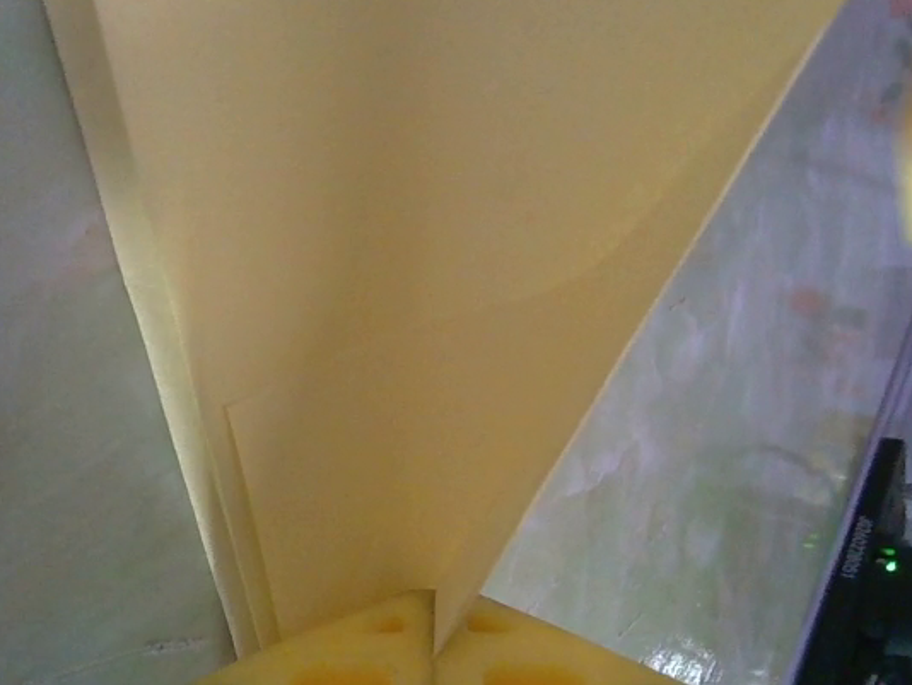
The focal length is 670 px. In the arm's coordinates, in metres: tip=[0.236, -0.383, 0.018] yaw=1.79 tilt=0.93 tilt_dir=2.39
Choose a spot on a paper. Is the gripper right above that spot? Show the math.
Paper: at (424, 185)
Going straight down, the gripper lands at: (417, 577)
Error right in the image ≈ 0.000 m
Error up in the image ≈ 0.055 m
Image right, in the arm's axes = (cos(yaw), sin(yaw)) = (cos(1.79), sin(1.79)) = (-0.217, 0.976)
Image up, in the arm's axes = (-sin(yaw), cos(yaw)) = (-0.976, -0.217)
Move = error right × image right + error up × image up = 0.000 × (-0.217, 0.976) + 0.055 × (-0.976, -0.217) = (-0.054, -0.012) m
New position = tip + move = (0.236, -0.383) + (-0.054, -0.012) = (0.182, -0.395) m
Distance to move = √((-0.054)² + (-0.012)²) = 0.055 m
Lined up (within 0.02 m)? 0.055 ≥ 0.02, so no
